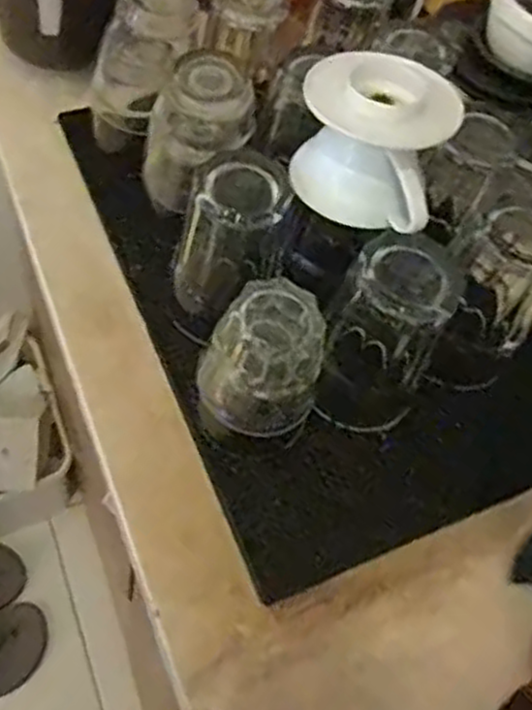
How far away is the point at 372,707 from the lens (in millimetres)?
486

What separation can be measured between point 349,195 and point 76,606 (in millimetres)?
1030

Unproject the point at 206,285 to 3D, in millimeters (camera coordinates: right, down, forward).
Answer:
(-42, -50, 536)

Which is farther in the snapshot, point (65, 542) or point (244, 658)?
point (65, 542)

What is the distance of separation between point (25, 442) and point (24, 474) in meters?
0.05

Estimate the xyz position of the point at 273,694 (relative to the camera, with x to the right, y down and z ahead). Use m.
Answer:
(0.002, 0.189, 0.477)

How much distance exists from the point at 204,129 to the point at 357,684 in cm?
35.9

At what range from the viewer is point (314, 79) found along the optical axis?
47.3 cm

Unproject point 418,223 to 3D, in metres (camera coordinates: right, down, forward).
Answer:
(0.093, -0.083, 0.475)

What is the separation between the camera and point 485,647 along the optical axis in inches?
20.13

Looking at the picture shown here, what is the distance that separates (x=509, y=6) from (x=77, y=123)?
1.237ft

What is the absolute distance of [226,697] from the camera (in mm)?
471

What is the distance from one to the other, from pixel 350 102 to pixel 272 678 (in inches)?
13.50

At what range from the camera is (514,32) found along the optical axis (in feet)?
1.96

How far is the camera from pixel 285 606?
499mm

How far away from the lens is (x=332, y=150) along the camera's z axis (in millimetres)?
498

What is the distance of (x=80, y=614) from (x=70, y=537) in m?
0.12

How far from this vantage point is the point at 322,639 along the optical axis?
0.49m

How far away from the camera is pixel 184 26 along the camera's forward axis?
1.768 ft
